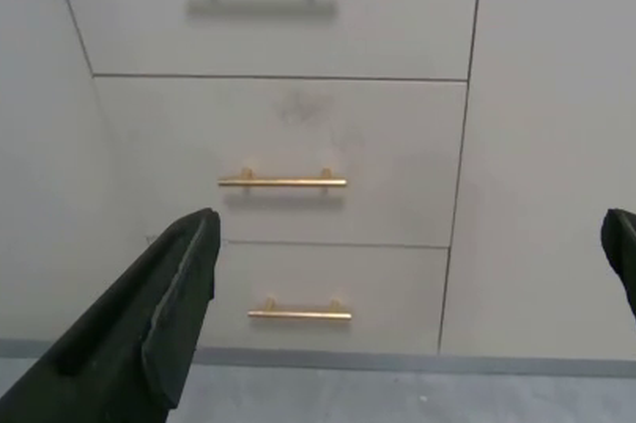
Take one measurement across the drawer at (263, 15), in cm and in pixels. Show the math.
True size ~ 37.2 cm
Edge pixels: (76, 15), (473, 15)
Apparent size = 473 - 76 = 397 px
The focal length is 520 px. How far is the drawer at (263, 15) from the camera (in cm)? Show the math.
Distance from the camera = focal length * true size / apparent size = 520 * 37.2 / 397 = 48.7 cm
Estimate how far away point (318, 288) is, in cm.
68.2
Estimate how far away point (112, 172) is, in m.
0.590
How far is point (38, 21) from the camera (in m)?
0.489
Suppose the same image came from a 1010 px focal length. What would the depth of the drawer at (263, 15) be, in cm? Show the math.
Distance from the camera = focal length * true size / apparent size = 1010 * 37.2 / 397 = 94.6 cm
